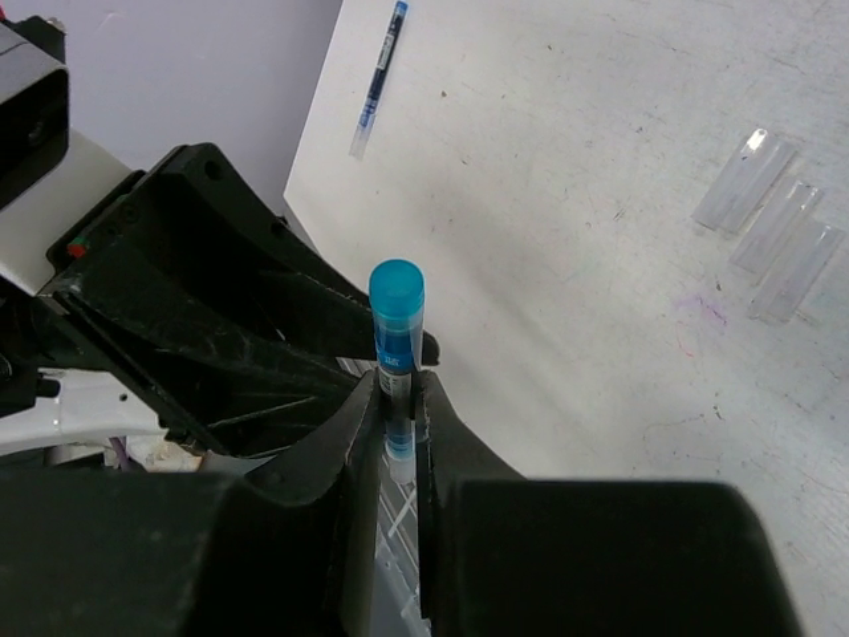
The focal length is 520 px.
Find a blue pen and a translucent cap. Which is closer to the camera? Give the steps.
Blue pen: pixel (366, 118), depth ~ 50.4 cm
Translucent cap: pixel (395, 284), depth ~ 9.3 cm
Depths: 9.3 < 50.4
Closer: translucent cap
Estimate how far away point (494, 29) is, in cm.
36.6
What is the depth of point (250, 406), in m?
0.20
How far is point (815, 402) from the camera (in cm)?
20.3
